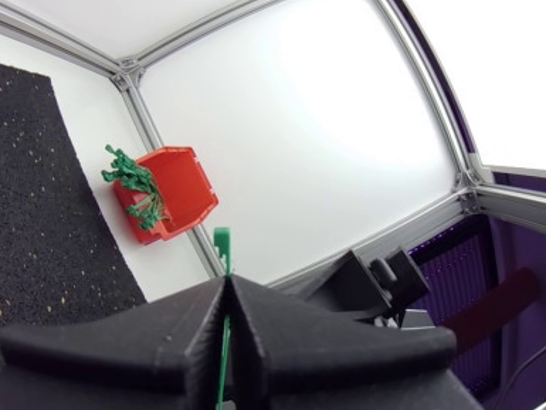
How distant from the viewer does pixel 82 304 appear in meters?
0.31

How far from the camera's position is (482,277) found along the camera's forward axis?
2.54 m

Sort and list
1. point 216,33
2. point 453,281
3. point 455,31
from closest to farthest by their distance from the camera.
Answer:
point 455,31, point 216,33, point 453,281

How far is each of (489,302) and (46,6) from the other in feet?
10.27

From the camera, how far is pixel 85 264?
35.1cm

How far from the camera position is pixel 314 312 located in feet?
0.20

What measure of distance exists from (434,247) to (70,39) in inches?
114.63

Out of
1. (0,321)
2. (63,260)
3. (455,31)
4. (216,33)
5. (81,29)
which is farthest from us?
(216,33)

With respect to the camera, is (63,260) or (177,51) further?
(177,51)

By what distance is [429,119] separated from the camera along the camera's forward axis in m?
0.81

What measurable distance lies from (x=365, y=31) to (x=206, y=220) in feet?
2.23

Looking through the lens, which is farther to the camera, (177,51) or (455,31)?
(177,51)

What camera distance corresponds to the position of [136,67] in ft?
2.42

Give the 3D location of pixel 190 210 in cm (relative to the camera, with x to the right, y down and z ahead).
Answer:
(-18.3, 1.3, 70.2)

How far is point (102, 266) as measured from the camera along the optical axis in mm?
386

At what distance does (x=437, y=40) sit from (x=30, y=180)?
35.02 inches

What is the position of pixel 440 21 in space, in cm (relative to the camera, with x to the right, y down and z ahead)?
(42.2, -42.7, 60.9)

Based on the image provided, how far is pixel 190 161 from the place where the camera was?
0.69 m

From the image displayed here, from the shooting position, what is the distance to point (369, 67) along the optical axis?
78.4 centimetres

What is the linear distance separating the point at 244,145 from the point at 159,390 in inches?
31.44

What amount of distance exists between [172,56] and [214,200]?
424 mm

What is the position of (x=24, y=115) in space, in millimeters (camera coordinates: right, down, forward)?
(-326, -120, 322)
